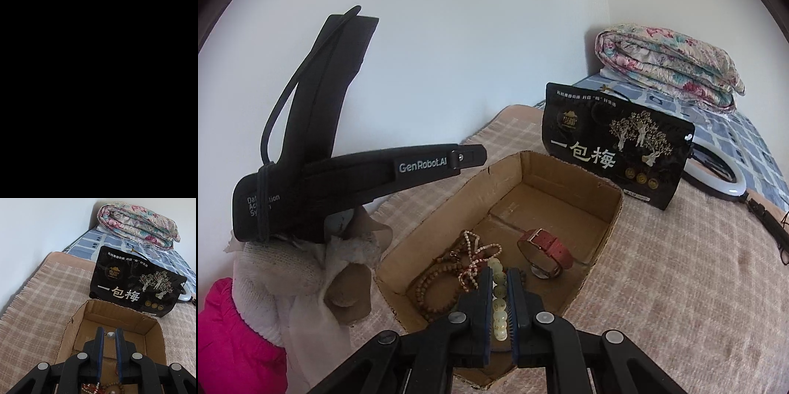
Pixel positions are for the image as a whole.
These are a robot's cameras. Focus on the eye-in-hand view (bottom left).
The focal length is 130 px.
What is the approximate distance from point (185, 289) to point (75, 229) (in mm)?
666

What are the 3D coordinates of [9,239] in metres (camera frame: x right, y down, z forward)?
(-0.199, -0.124, 0.213)

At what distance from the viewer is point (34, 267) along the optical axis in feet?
1.230

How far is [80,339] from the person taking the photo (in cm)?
24.0

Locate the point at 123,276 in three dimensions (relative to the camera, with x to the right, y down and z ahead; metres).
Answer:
(0.060, -0.047, 0.296)

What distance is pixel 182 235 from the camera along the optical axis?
1.214m

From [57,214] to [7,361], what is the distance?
469 mm

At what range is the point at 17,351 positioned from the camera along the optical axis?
0.623ft

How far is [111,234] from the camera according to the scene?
3.181 feet

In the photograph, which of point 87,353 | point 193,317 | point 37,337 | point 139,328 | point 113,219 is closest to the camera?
point 87,353

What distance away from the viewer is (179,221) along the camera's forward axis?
1.117 m

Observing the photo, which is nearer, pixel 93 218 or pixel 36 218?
pixel 36 218

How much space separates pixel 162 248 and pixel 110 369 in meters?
1.110

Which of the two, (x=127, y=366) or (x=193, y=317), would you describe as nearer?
(x=127, y=366)

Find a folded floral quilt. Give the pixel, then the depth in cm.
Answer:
(139, 224), 88.5 cm

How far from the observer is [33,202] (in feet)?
0.744

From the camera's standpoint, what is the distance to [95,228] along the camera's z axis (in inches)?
39.77

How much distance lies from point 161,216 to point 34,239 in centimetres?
99.1
